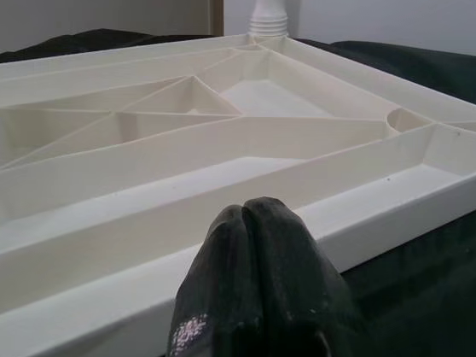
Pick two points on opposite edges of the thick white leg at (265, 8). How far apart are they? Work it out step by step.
Actual size: about 4.6 cm
Edge pixels: (255, 8), (285, 8)
Size in pixels = 285 - 255 = 30 px
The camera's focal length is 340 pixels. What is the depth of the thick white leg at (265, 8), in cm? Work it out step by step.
Distance = focal length * actual size / size in pixels = 340 * 4.6 / 30 = 52.1 cm
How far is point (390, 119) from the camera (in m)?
0.24
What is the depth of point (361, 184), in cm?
20.6
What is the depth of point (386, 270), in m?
0.17
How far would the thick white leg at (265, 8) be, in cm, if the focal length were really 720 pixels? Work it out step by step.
Distance = focal length * actual size / size in pixels = 720 * 4.6 / 30 = 110.4 cm
